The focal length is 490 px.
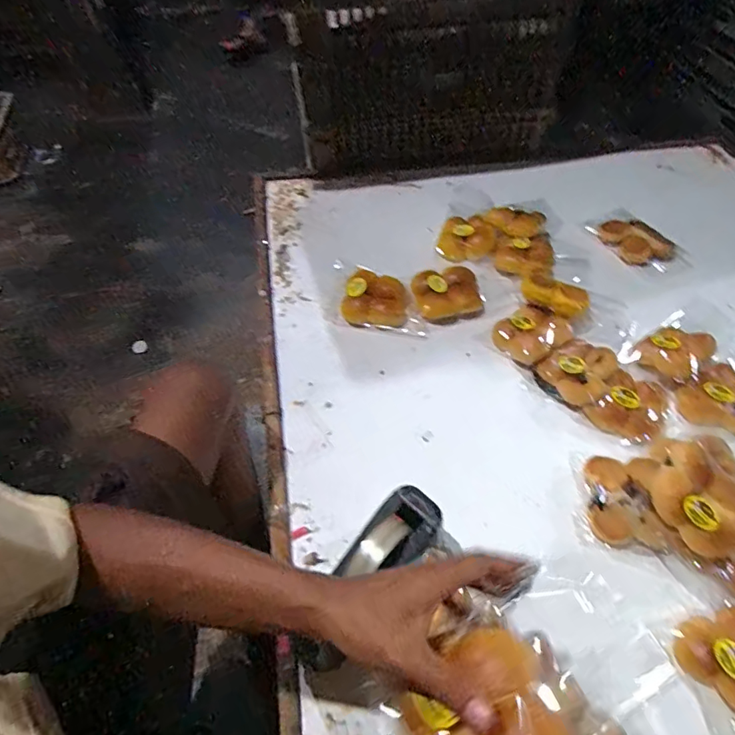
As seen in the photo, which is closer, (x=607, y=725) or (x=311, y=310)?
(x=607, y=725)

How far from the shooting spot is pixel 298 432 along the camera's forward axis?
75.0 centimetres

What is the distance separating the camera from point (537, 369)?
2.544 ft

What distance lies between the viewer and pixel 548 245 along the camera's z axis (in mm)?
931

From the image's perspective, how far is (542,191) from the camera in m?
1.075

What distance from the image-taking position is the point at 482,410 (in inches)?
29.61

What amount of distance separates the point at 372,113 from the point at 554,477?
2.609 ft

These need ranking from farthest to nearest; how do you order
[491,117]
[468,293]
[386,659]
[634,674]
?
[491,117], [468,293], [634,674], [386,659]

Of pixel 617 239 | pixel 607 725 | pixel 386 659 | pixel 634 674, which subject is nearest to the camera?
pixel 386 659

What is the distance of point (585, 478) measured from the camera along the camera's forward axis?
2.169 feet

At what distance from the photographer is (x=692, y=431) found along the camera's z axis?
69.1 cm

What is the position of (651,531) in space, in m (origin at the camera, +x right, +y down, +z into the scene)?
(0.349, 0.201, 0.594)

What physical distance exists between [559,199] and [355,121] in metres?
0.478

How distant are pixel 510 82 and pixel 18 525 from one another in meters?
1.219

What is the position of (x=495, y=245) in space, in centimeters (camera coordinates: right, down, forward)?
(24.7, -23.5, 92.0)

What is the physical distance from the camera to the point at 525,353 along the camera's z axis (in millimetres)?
788

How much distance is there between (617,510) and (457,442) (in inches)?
8.86

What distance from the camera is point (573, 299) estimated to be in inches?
31.15

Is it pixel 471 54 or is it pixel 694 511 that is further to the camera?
pixel 471 54

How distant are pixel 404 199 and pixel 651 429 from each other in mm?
652

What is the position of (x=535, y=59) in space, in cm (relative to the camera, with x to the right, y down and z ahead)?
(39.6, -72.9, 110.0)

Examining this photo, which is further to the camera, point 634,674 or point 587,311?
point 587,311

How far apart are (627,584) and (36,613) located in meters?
0.600
